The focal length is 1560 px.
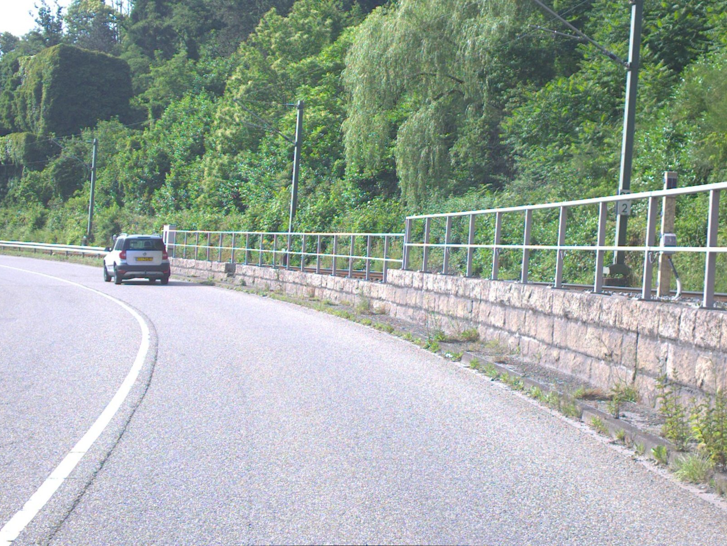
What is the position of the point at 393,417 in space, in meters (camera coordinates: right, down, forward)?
(0.27, 1.26, 13.74)

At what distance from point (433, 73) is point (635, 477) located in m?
53.3

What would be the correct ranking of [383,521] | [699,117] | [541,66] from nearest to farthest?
1. [383,521]
2. [699,117]
3. [541,66]

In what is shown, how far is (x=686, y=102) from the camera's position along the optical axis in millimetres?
49790

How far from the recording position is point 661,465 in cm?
1093

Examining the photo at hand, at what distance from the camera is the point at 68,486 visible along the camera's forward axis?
378 inches

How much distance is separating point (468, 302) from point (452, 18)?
1581 inches

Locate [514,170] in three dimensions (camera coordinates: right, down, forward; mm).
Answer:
(6118, -4122, 63374)

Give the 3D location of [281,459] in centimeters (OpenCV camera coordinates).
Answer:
(-57, 130, 1098)

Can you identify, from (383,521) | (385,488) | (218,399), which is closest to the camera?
(383,521)

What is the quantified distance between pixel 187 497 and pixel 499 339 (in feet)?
44.3

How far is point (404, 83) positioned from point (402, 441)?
52550 millimetres

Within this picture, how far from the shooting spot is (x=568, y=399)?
47.8 ft

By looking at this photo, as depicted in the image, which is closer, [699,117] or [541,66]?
[699,117]

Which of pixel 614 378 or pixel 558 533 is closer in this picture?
pixel 558 533

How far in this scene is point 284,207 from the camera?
76975mm

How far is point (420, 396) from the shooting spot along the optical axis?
15440 millimetres

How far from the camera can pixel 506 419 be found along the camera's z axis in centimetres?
1361

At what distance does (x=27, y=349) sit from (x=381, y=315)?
10.0 meters

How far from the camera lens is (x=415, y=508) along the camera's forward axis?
29.5 feet

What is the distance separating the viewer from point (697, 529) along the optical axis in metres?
8.40

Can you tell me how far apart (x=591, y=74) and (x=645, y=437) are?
43769 mm

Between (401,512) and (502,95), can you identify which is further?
(502,95)
